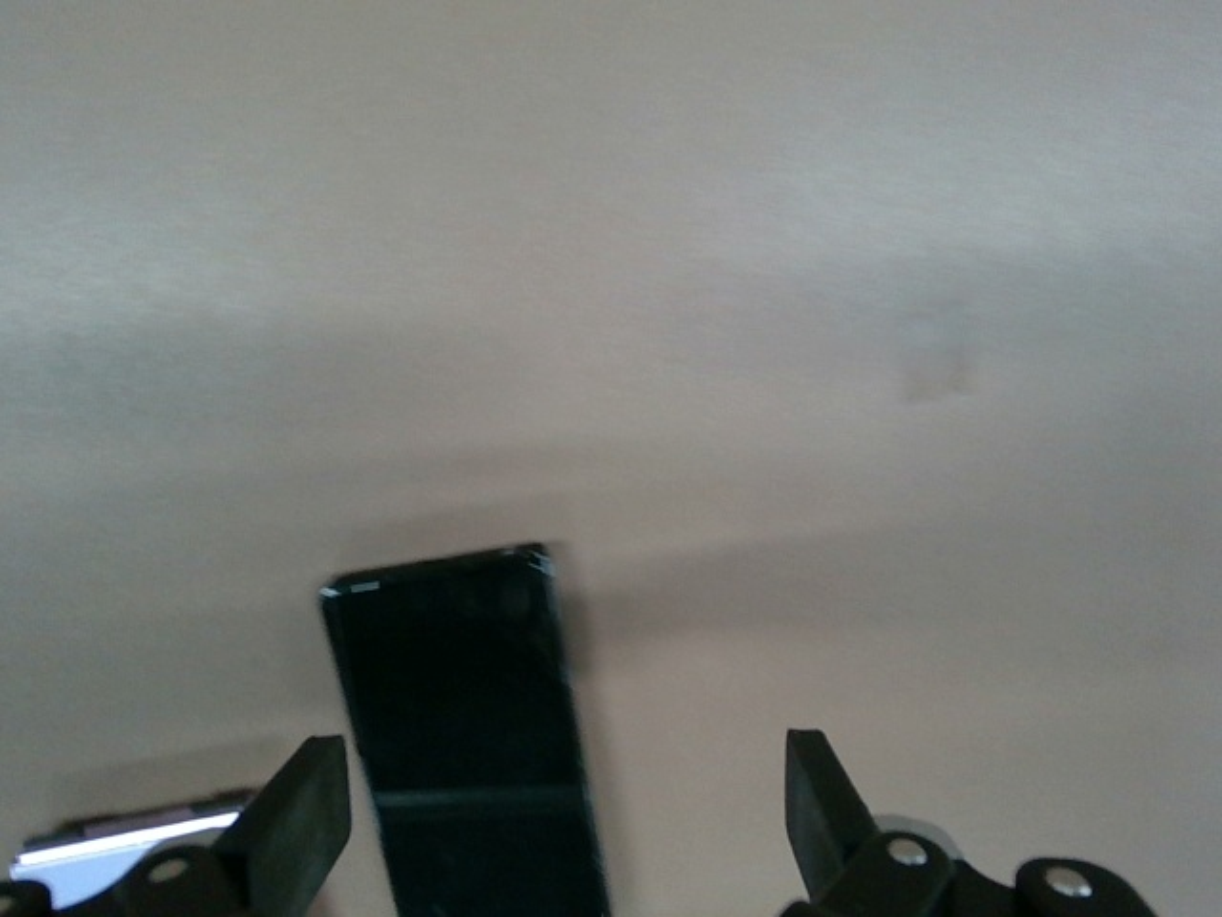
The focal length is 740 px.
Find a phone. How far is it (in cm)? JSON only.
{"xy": [447, 648], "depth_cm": 22.8}
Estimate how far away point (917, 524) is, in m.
0.243
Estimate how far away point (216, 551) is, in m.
0.226
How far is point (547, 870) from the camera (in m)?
0.250
